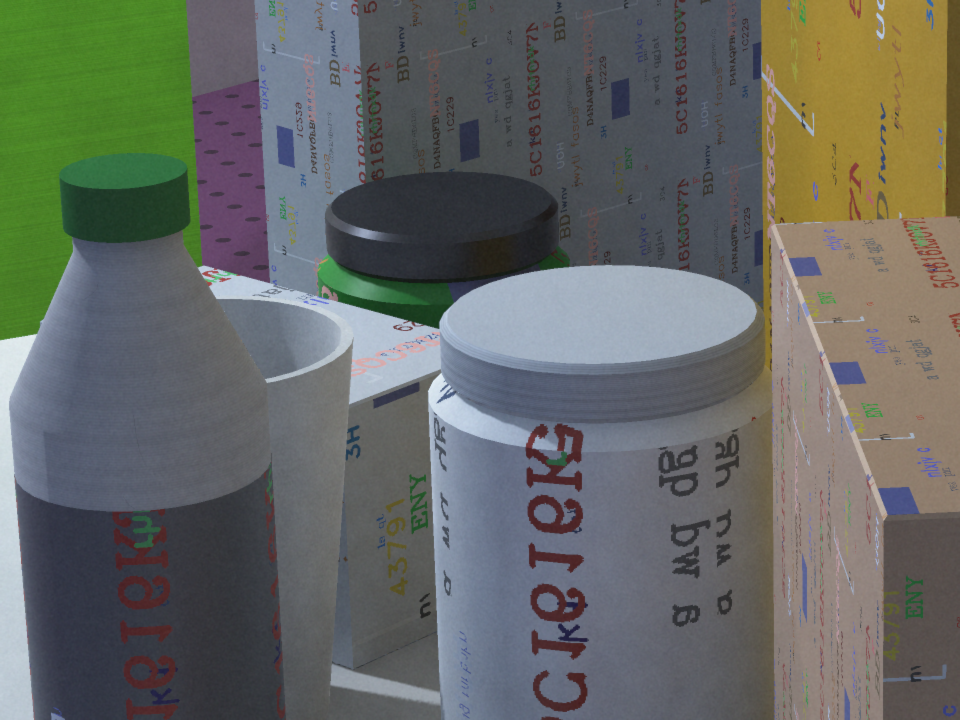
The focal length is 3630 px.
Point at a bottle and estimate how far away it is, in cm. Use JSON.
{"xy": [144, 472], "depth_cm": 84.2}
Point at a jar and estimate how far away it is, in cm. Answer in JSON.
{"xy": [604, 499], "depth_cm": 85.4}
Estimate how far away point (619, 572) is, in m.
0.860
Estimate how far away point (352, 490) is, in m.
1.005
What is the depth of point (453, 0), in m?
1.172
